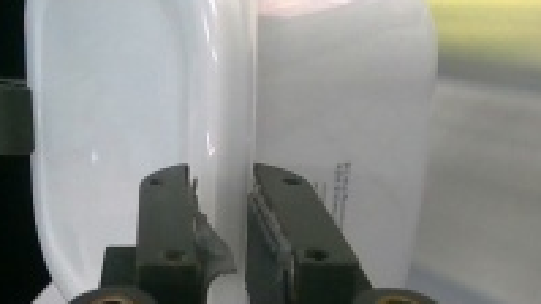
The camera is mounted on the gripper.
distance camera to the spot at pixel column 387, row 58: 0.154 metres
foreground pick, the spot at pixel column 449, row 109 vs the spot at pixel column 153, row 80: the spot at pixel column 153, row 80
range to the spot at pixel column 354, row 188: 0.158 metres
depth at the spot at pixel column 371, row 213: 0.163 metres
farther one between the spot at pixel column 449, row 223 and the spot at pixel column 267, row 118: the spot at pixel column 449, row 223
